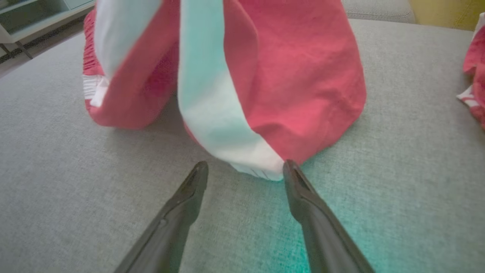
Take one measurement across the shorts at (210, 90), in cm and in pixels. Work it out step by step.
True span ≈ 20.6 cm
Opposite edges: (83, 90), (365, 90)
Apparent span = 365 - 83 = 282 px
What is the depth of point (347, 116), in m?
0.128
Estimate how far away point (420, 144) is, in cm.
12.2
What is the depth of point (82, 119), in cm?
18.3
